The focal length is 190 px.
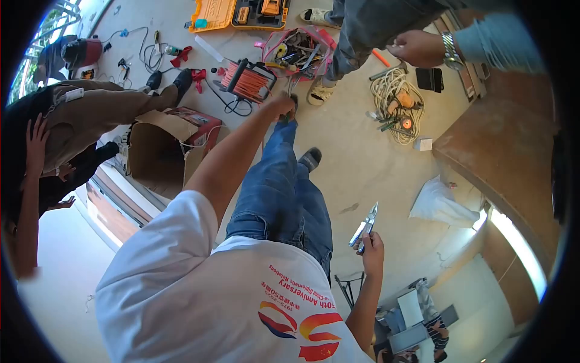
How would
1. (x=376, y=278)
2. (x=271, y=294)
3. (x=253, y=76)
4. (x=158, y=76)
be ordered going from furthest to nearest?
(x=158, y=76)
(x=253, y=76)
(x=376, y=278)
(x=271, y=294)

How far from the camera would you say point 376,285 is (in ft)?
1.225

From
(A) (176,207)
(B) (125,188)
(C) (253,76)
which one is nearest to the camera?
(A) (176,207)

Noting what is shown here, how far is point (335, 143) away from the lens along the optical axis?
1.176 metres

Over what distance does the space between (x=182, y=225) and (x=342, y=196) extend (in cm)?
133.9

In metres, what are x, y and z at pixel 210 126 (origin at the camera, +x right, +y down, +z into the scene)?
(-0.398, -0.289, 0.956)

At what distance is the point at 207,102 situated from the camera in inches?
41.48

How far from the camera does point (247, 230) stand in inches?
18.35

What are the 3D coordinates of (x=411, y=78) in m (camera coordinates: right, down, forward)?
(0.881, -0.683, 0.910)

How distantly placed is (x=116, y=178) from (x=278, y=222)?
5.473ft

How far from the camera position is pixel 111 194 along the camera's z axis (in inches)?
49.58

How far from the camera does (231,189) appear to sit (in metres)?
0.332

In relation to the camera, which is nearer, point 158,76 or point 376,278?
point 376,278

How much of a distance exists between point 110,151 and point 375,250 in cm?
188.5

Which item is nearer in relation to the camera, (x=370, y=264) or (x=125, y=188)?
(x=370, y=264)

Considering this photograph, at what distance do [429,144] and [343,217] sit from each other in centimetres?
92.0

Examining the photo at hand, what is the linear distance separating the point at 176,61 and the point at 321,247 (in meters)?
1.309

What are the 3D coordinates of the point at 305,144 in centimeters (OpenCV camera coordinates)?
(14.8, -21.8, 118.1)

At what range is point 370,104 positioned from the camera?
1024 millimetres

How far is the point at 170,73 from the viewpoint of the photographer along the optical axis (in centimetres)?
93.7

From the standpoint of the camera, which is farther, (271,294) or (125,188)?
(125,188)

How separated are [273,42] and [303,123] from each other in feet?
1.709

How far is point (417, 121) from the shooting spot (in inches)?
40.19
